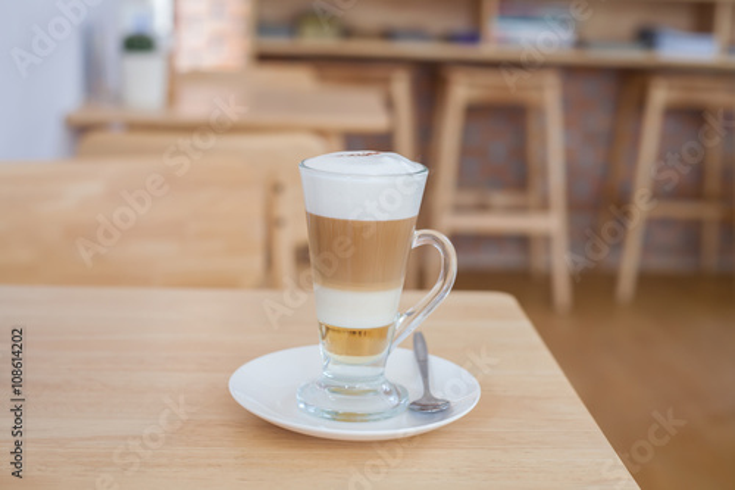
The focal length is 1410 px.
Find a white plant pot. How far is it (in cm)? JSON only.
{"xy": [144, 80], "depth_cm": 310.0}
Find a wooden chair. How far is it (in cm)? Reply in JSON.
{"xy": [249, 155], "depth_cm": 239.4}
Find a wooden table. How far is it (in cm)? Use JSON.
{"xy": [252, 109], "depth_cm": 298.5}
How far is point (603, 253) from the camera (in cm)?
462.8
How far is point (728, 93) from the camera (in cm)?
406.7
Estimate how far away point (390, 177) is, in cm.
150.3
